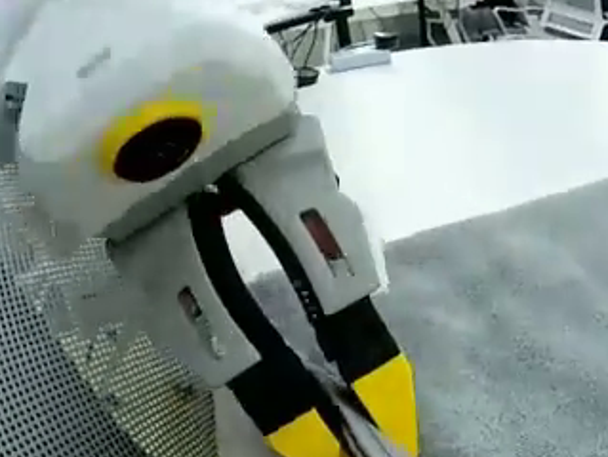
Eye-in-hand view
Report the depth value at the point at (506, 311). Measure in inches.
7.8in.
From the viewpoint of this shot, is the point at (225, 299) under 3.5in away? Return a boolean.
False
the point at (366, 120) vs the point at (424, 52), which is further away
The point at (424, 52).
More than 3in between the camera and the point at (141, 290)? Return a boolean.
True
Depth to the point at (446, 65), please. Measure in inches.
24.8in.
